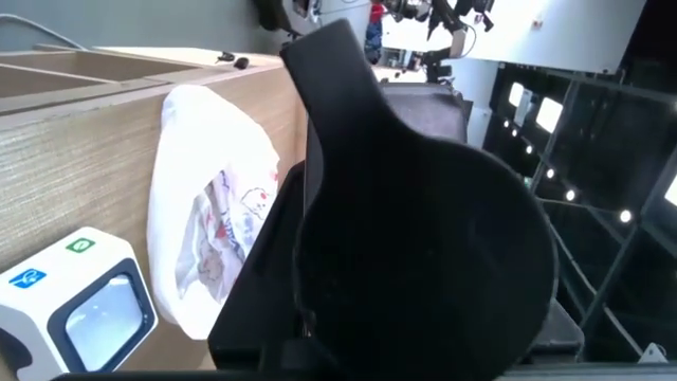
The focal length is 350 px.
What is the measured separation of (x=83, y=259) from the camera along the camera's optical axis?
282mm

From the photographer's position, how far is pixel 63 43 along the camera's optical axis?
93.9cm

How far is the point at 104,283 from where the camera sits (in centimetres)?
28.8

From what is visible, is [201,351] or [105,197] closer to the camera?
[105,197]

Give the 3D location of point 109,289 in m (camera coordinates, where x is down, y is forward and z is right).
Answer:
(0.089, 0.295, -0.197)

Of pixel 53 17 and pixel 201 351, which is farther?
pixel 53 17

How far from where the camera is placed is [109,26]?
1.07m

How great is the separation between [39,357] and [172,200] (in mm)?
165

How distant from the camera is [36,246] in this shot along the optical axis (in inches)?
11.21

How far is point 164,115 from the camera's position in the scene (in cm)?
39.5

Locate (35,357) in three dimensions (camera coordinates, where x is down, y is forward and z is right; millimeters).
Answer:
(133, 266, -234)

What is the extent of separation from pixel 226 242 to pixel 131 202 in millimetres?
201

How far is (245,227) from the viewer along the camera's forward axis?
1.845 feet

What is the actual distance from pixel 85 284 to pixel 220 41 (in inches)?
65.94

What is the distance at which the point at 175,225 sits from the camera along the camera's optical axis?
36.1 centimetres

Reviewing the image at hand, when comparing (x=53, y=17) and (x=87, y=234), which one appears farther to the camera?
(x=53, y=17)

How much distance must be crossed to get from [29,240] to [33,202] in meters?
0.03
